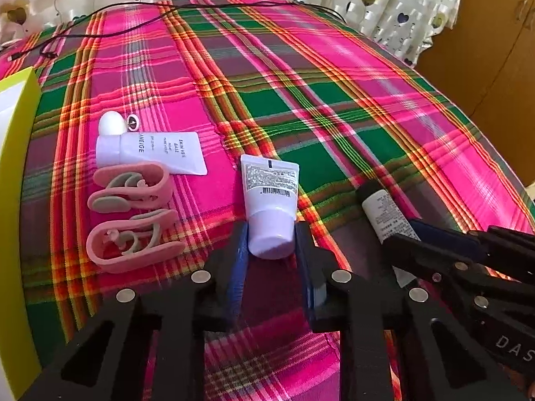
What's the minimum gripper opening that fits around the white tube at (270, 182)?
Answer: ~2.6 centimetres.
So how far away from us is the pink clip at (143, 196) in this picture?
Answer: ~12.1 centimetres.
